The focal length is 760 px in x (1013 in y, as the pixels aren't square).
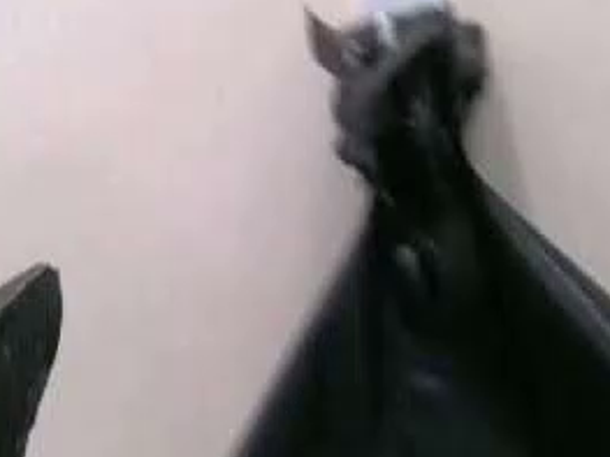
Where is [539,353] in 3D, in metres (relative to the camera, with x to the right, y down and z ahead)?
(0.108, 0.044, 0.346)

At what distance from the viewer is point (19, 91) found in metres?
0.527

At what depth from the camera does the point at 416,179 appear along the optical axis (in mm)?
372

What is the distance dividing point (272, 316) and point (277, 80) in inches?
4.06

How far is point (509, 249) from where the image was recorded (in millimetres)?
351

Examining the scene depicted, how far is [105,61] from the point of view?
49.5 centimetres

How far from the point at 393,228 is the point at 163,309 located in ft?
0.548

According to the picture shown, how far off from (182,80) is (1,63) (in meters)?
0.155

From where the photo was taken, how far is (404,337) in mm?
387

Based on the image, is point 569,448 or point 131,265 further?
point 131,265

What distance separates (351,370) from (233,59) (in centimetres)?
16.1

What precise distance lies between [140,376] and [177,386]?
2.9 cm

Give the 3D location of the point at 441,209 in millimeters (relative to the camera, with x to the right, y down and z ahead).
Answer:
(67, -6, 371)

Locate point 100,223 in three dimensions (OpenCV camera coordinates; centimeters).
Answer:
(-13.5, -0.2, 49.6)

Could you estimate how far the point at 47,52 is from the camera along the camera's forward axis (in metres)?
0.515

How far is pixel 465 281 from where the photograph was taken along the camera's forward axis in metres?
0.371

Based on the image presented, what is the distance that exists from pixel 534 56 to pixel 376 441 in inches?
6.48

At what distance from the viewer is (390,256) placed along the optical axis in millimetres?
386

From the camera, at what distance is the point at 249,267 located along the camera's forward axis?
44.8 cm
